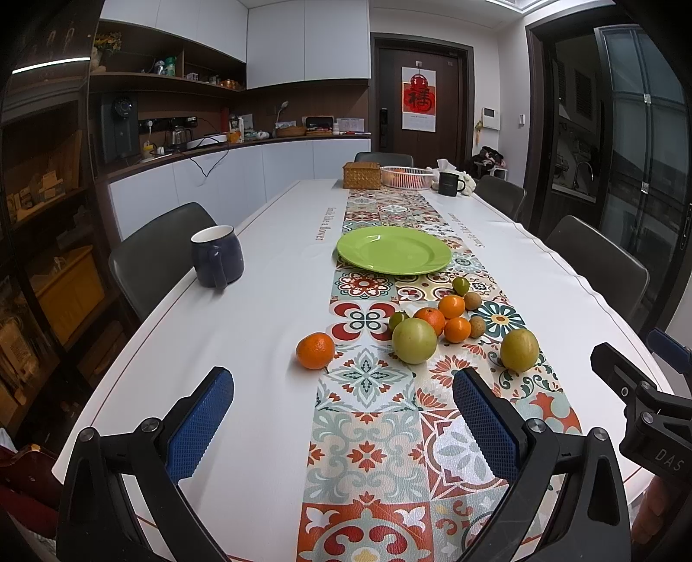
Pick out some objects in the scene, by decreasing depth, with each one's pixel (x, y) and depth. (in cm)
woven basket: [298, 131], 191.4 cm
gray chair: [384, 159], 145.3 cm
white plastic basket: [409, 178], 105.5 cm
woven basket: [360, 175], 102.7 cm
black mug: [448, 182], 98.8 cm
gray chair: [507, 197], 85.8 cm
green plate: [396, 250], 51.9 cm
gray chair: [148, 264], 42.1 cm
small green fruit: [461, 285], 38.0 cm
dark blue mug: [218, 261], 37.3 cm
small brown longan: [473, 300], 34.8 cm
small green fruit: [398, 317], 31.3 cm
small brown longan: [478, 324], 30.1 cm
orange tangerine: [434, 317], 30.0 cm
orange tangerine: [315, 351], 26.0 cm
small green fruit: [414, 340], 25.9 cm
small green fruit: [520, 349], 23.8 cm

